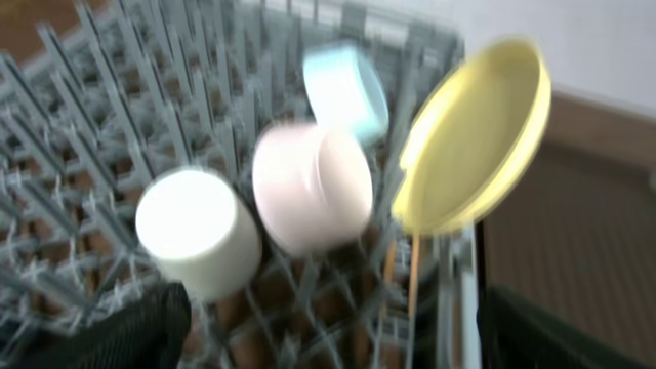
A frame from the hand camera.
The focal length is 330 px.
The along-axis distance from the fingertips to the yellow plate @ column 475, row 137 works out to 219 millimeters.
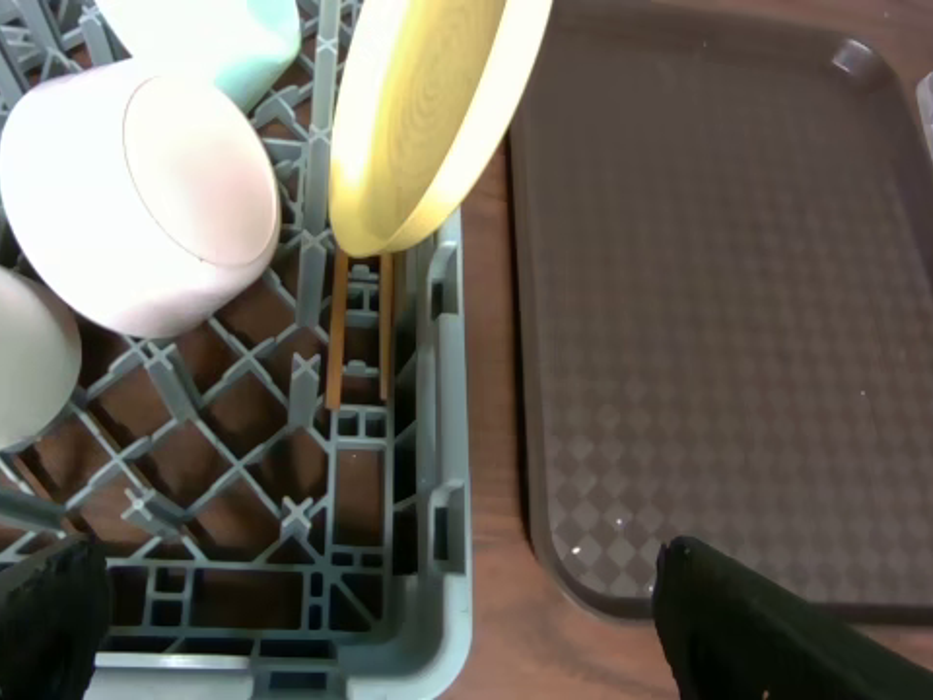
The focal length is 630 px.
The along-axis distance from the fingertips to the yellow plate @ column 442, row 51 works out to 254 millimeters.
